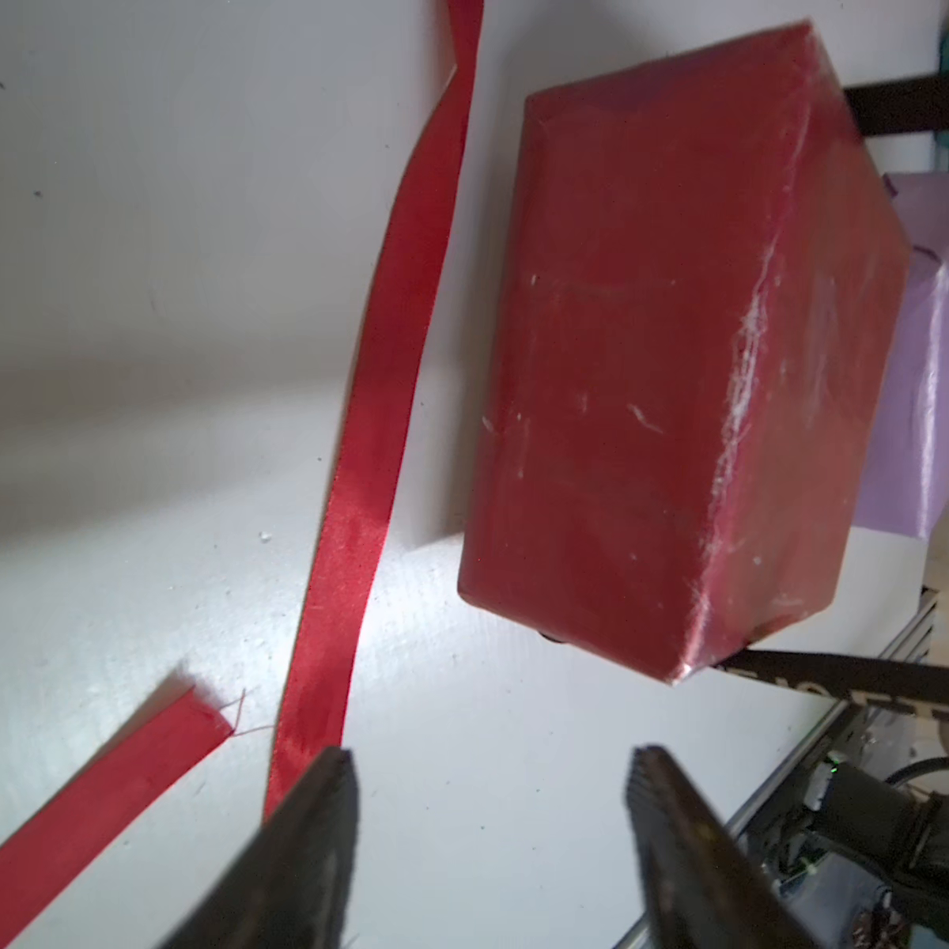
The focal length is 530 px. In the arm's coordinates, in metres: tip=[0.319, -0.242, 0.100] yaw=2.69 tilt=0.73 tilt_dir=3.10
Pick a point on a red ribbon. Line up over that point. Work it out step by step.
Red ribbon: pixel (406, 281)
Going straight down, the gripper lands at: (323, 610)
Error right in the picture ≈ 0.029 m
Error up in the picture ≈ 0.090 m
Picture right, in the arm's axes = (cos(yaw), sin(yaw)) = (cos(2.69), sin(2.69)) = (-0.900, 0.436)
Picture up, in the arm's axes = (-sin(yaw), cos(yaw)) = (-0.436, -0.900)
Move = error right · picture right + error up · picture up = 0.029 · (-0.900, 0.436) + 0.090 · (-0.436, -0.900) = (-0.065, -0.068) m
Target = tip + move = (0.319, -0.242) + (-0.065, -0.068) = (0.254, -0.310) m
Length of the move = √((-0.065)² + (-0.068)²) = 0.094 m
Already lined up (within 0.02 m)? 0.094 ≥ 0.02, so no
